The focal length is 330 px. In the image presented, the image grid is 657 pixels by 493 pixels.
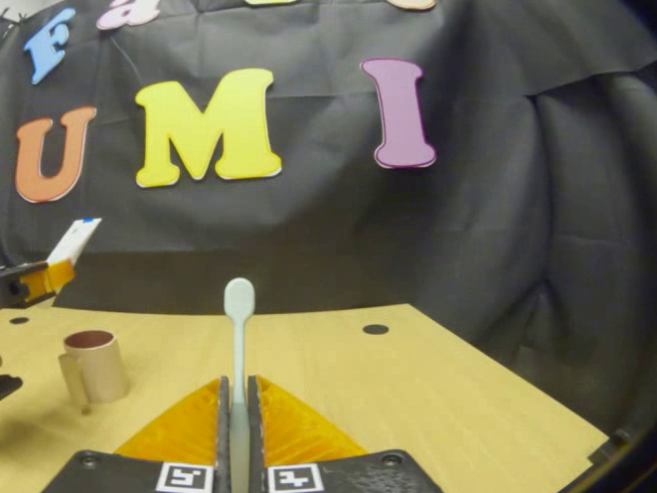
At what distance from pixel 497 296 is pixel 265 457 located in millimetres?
834

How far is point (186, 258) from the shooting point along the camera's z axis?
679 mm

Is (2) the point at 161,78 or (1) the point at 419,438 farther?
(2) the point at 161,78

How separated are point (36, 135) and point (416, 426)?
1.186 m

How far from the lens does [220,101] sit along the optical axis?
0.658m

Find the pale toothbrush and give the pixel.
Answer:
[239, 341]

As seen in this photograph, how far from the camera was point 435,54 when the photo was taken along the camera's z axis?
0.669 m

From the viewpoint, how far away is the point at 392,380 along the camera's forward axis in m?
0.431

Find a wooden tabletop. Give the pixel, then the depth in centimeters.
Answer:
(399, 390), 40.2 centimeters

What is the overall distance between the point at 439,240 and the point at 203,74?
747 mm

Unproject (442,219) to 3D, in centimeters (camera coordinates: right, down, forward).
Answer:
(27.5, -7.0, 72.1)

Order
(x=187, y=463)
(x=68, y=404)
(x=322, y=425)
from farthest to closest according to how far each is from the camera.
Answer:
1. (x=68, y=404)
2. (x=322, y=425)
3. (x=187, y=463)

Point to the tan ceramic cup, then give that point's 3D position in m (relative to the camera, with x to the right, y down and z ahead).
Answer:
(95, 365), at (-0.276, 0.176, 0.291)

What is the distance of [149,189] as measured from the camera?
0.655 metres

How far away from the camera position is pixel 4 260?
1.922 ft

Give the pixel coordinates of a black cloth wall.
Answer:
(549, 201)

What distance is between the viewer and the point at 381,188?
69.2cm

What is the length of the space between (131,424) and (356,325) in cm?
48.8

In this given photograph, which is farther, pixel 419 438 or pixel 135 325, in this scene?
pixel 135 325

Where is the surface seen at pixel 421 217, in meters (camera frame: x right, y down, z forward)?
(0.221, -0.074, 0.718)

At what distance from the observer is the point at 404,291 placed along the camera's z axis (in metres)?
0.766
